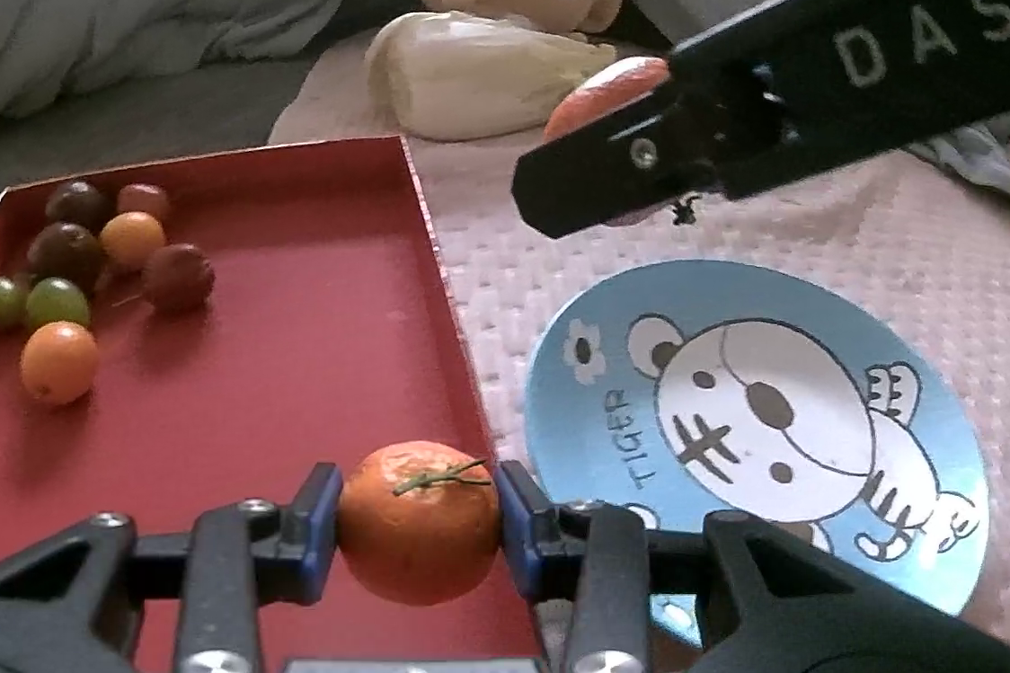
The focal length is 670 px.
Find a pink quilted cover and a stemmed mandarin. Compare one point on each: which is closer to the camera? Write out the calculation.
Pink quilted cover: pixel (943, 266), depth ≈ 33.5 cm
Stemmed mandarin: pixel (418, 522), depth ≈ 12.3 cm
Compare the depths: 12.3 < 33.5
Closer to the camera: stemmed mandarin
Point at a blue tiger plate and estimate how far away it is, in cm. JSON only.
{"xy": [755, 419], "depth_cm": 25.4}
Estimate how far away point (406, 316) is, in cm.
28.8
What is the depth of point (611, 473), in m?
0.236
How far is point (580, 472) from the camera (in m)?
0.231
